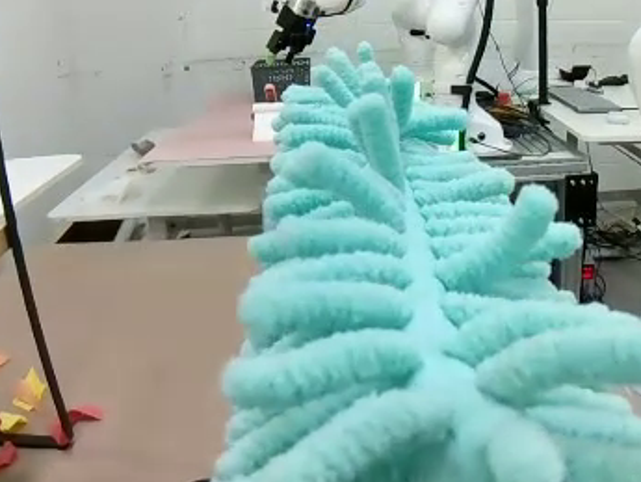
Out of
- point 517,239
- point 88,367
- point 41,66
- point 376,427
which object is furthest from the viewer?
point 41,66

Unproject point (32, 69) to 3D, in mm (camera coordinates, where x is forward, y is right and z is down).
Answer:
(2724, -1283, -744)

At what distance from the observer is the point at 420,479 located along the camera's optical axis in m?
0.075

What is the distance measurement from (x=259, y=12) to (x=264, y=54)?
20.6 centimetres

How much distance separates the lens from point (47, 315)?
0.617 meters

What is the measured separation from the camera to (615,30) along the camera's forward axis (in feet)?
9.766

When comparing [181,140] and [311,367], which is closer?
[311,367]

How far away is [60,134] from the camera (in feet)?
9.880

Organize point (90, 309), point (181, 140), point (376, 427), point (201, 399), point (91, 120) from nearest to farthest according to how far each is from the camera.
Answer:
1. point (376, 427)
2. point (201, 399)
3. point (90, 309)
4. point (181, 140)
5. point (91, 120)

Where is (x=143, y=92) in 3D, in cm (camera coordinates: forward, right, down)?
(314.5, -86.8, -71.8)

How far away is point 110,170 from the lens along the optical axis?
2.022 m

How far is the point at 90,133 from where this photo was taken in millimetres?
3189

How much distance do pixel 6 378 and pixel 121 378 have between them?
10.5 centimetres

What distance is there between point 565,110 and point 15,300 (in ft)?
5.571

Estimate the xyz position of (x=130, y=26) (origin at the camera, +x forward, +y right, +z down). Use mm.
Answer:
(3044, -926, -1021)

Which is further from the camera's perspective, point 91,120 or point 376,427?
point 91,120

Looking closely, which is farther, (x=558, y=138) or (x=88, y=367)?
(x=558, y=138)

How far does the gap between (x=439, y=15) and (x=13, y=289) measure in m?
1.234

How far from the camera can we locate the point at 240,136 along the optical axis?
171.5 centimetres

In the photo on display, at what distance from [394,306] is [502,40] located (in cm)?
266.8

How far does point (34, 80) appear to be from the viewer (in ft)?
8.991

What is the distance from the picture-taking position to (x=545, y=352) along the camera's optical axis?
3.01 inches

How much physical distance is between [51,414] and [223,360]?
143 mm
